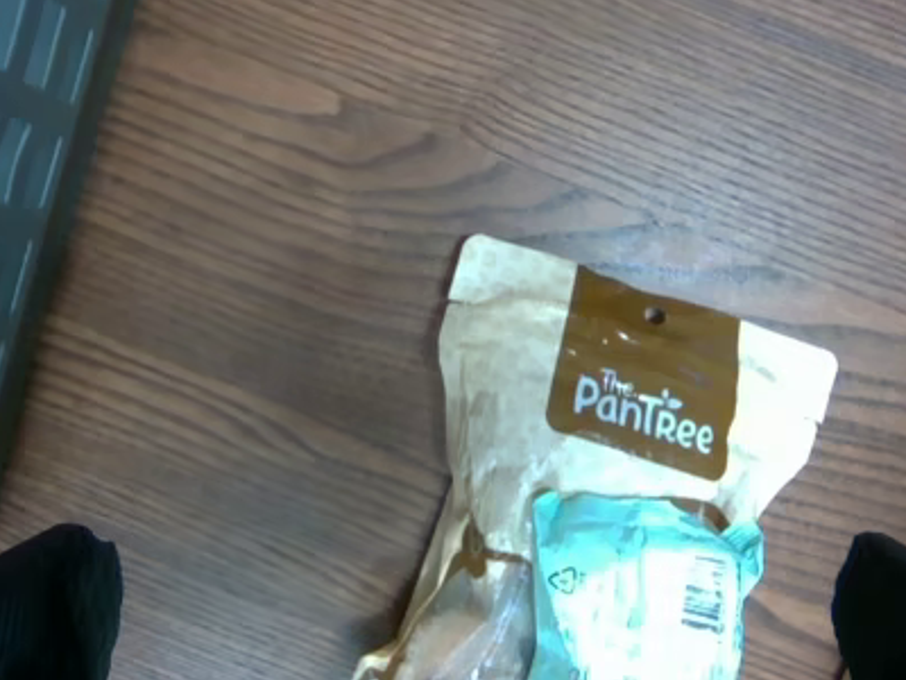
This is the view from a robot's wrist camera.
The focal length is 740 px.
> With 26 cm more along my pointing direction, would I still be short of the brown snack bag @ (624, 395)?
No.
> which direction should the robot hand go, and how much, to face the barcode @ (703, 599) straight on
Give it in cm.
Right: 7.8 cm; down: 11.5 cm.
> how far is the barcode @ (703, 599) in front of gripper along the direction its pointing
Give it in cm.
10.1 cm.
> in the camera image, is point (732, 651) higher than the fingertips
No.
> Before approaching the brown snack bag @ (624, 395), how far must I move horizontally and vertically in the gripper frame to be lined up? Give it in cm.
Right: 5.7 cm; down: 6.8 cm.
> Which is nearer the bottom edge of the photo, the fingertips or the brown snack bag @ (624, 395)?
The fingertips.
